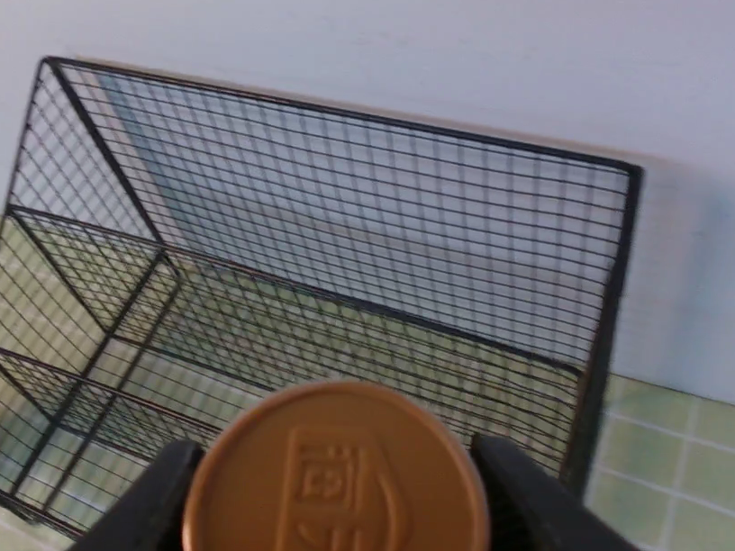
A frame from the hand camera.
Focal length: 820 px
tan cap pixel = [337, 513]
farthest of the surface at [426, 30] and the surface at [29, 194] = surface at [29, 194]
white wall in view = Yes
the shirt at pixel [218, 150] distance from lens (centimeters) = Not in frame
closer to camera (the surface at [66, 23] vs the surface at [454, 46]) = surface at [454, 46]
